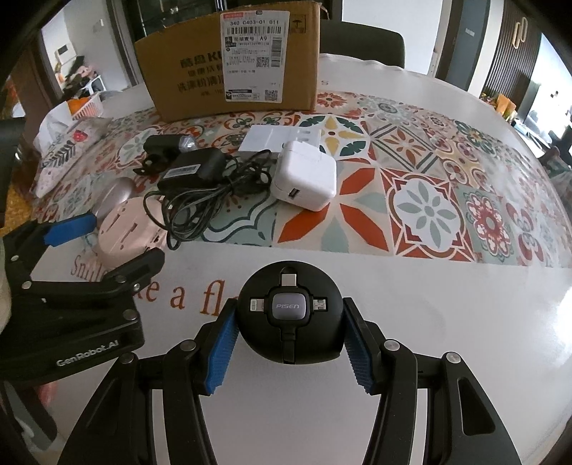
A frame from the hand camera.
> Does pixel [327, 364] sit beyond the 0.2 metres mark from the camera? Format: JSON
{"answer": false}
